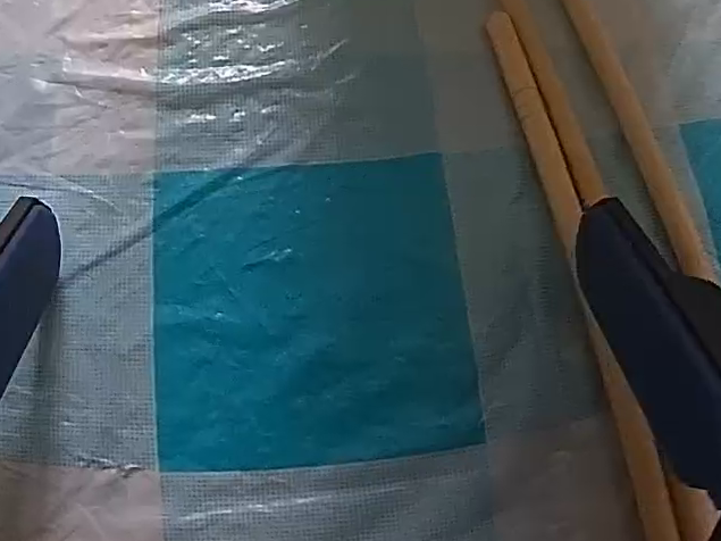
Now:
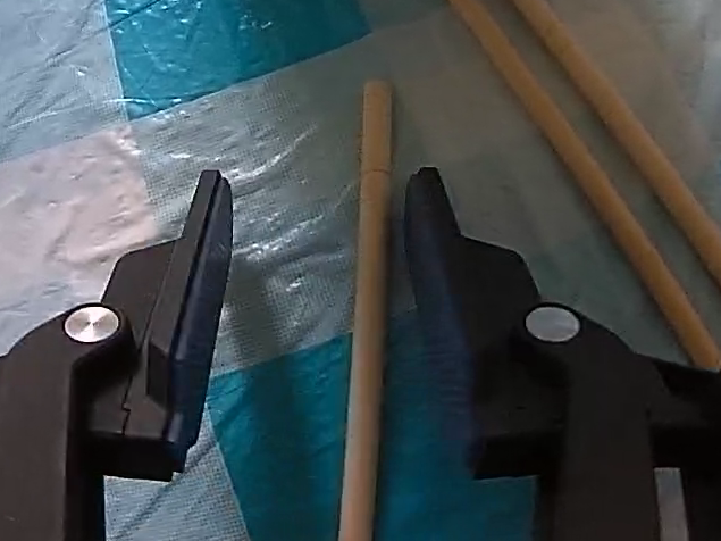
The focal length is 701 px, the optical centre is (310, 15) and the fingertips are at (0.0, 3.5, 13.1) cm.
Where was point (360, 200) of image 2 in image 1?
[349, 55]
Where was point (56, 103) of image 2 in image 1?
out of view
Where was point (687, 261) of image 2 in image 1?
[637, 196]
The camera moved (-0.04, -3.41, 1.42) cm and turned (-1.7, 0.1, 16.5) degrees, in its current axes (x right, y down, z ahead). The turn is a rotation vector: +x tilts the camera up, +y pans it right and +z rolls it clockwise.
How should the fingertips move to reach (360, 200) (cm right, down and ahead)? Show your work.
Same point in image 1: (349, 55)
Lens distortion: small
Without the rotation = (349, 55) rotated by (1.7, -0.1, -16.5) degrees = (355, 22)
Parallax in y = 22 - 200 = -178 px
Pixels from centre = 22 - 15 = 7 px
Depth = (focal length · move down - pixels from centre · move ahead) / parallax = (701 · (-3.41) - 7 · 1.42) / (-178) = (-2390.41 - 9.94) / (-178) = -2400.35 / (-178) = 13.5 cm
Right of the camera = (x - centre x) · depth / focal length = (360 - 310) · 13.5 / 701 = 1.0 cm
Down from the camera = (y - centre y) · depth / focal length = (200 - 15) · 13.5 / 701 = 3.6 cm
Offset = (right, down, depth) - fingertips = (1.0, 3.6, 13.5) - (0.0, 3.5, 13.1) = (1.0, 0.1, 0.4) cm
Between the fingers? yes
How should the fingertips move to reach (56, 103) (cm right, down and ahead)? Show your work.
Same point in image 1: out of view, so can't triangulate
Depth by eye ≈ 14.9 cm
Right of the camera ≈ -5.7 cm
Down from the camera ≈ 2.0 cm
Offset = (right, down, depth) - fingertips = (-5.7, 2.0, 14.9) - (0.0, 3.5, 13.1) = (-5.7, -1.5, 1.8) cm
Between the fingers? no
